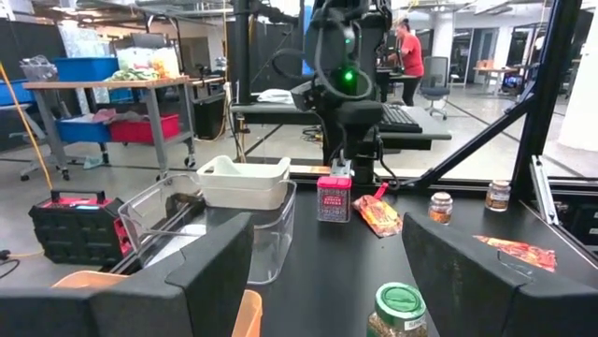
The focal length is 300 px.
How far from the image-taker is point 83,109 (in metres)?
3.584

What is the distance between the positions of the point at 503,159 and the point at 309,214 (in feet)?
10.797

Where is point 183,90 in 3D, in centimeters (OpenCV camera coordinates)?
(-133.6, -91.5, 341.4)

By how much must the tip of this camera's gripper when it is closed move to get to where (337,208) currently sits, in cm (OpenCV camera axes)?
(6.3, 5.6, 50.8)

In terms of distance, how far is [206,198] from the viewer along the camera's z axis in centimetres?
68.8

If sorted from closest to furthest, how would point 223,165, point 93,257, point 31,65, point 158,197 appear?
1. point 158,197
2. point 223,165
3. point 93,257
4. point 31,65

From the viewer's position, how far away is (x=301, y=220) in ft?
2.078

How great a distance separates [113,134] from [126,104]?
0.493m

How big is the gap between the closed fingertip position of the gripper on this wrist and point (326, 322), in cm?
32.6

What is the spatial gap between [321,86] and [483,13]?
18.070ft

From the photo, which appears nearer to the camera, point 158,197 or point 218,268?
point 218,268

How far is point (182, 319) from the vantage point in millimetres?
57

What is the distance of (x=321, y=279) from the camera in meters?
0.461

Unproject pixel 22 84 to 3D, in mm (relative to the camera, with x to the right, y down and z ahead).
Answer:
(-2680, -832, 2885)

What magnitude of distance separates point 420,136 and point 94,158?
3.918m

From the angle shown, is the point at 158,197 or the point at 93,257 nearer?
the point at 158,197

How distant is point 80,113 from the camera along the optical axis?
358.5 centimetres

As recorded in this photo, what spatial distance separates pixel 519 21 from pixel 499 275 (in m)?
6.014

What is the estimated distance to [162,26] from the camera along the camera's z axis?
505.7 centimetres

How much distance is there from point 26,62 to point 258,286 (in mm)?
3655

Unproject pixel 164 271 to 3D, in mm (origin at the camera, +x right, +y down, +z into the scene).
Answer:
(-29, 21, 64)

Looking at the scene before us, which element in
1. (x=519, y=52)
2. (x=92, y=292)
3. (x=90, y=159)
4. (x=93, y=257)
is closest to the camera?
(x=92, y=292)

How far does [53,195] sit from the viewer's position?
6.226 feet

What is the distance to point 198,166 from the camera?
11.180ft

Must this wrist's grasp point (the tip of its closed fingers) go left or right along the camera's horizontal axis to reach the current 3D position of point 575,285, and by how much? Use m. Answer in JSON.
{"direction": "right", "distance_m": 0.044}

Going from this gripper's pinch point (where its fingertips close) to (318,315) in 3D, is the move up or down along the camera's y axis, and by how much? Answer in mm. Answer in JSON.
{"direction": "down", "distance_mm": 170}

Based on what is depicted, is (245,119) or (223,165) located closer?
(223,165)
